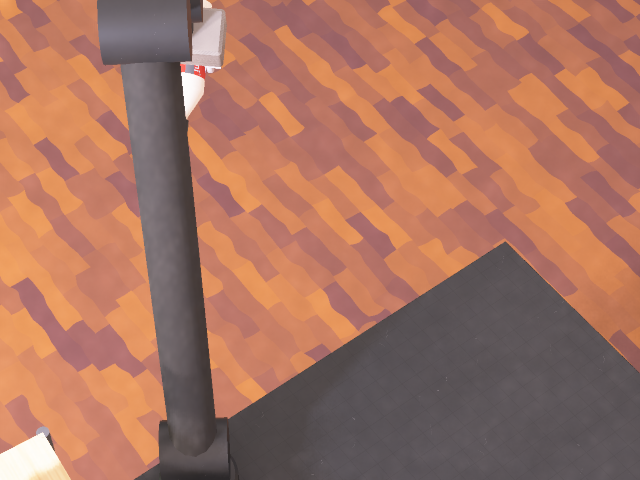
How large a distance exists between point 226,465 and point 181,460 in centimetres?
5.2

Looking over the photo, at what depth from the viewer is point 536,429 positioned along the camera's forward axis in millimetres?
2076

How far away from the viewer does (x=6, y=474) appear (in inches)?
66.36

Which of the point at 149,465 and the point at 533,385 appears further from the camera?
the point at 149,465

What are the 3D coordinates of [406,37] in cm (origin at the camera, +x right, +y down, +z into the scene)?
(19.2, -45.0, 368.0)

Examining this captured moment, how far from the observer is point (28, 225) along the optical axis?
338.1 centimetres

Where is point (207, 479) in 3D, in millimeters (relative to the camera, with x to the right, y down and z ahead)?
(-132, 281, 1942)

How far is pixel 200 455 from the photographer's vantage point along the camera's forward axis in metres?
1.917

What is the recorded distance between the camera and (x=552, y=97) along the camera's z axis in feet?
11.716

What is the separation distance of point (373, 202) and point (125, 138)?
0.551 m

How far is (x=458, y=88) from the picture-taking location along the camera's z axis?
358.9 centimetres

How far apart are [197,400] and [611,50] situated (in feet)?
6.726

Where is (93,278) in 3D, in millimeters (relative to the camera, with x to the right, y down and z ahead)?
(-451, 77, 3300)

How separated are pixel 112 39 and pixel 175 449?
0.611 meters

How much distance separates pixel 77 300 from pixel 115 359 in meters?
0.162

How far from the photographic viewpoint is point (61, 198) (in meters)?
3.421

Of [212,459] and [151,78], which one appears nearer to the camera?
[151,78]

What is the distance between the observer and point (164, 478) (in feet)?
6.334

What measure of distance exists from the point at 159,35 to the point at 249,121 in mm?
2066

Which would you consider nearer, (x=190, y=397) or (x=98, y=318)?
(x=190, y=397)

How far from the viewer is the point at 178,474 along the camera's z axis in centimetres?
192.7

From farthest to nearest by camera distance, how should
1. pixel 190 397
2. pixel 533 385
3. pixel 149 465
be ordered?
pixel 149 465 → pixel 533 385 → pixel 190 397

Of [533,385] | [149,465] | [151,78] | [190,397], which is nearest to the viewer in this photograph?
[151,78]
